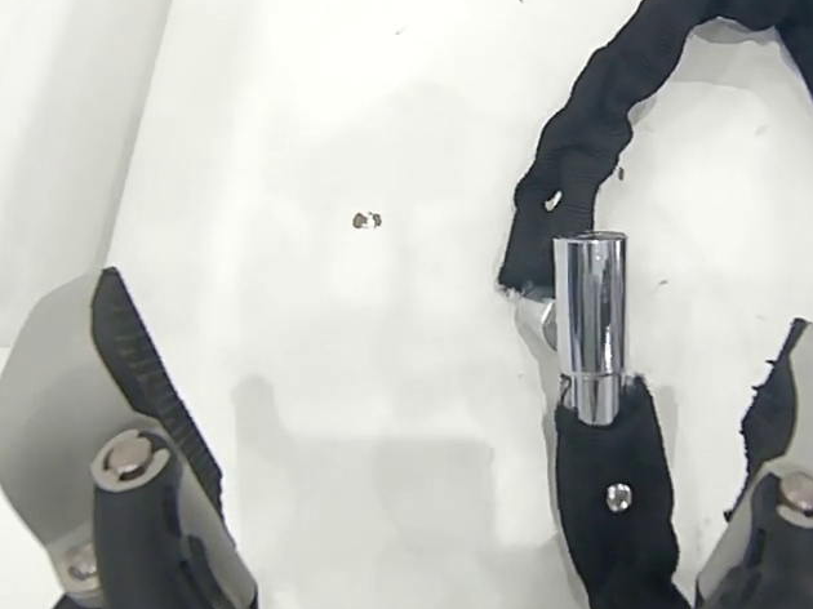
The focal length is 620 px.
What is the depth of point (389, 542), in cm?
17.0
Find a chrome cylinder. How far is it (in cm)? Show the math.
Location: (589, 266)
Edge pixels: (589, 232), (589, 423)
Apparent size = 423 - 232 = 191 px
Real size ~ 4.8 cm
Depth = focal length * real size / apparent size = 620 * 4.8 / 191 = 15.6 cm
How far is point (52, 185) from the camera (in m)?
0.174
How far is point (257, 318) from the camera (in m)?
0.192
